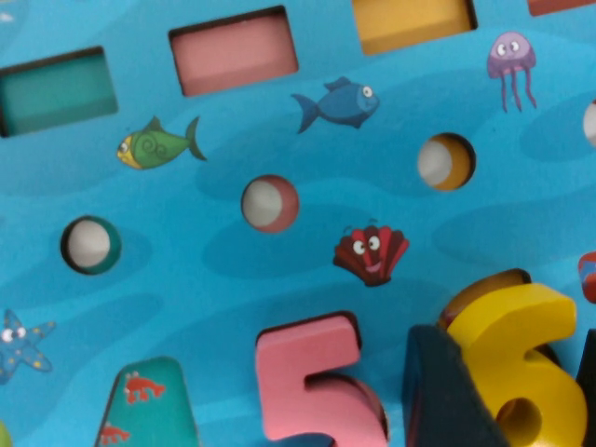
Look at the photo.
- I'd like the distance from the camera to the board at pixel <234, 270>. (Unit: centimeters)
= 12.8
